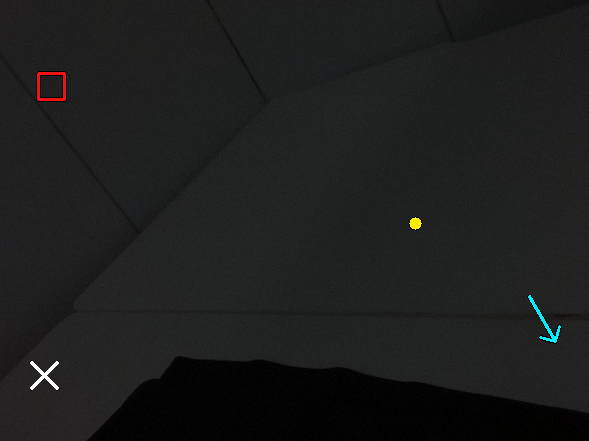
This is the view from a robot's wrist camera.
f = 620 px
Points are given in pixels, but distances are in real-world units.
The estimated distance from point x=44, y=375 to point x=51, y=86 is 44.3 cm.
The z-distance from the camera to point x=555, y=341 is 40.8 cm.
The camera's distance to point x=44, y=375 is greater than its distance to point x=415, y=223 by 16.1 cm.
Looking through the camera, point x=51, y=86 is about 95.8 cm away.
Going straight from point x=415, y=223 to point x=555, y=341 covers 22.2 cm.
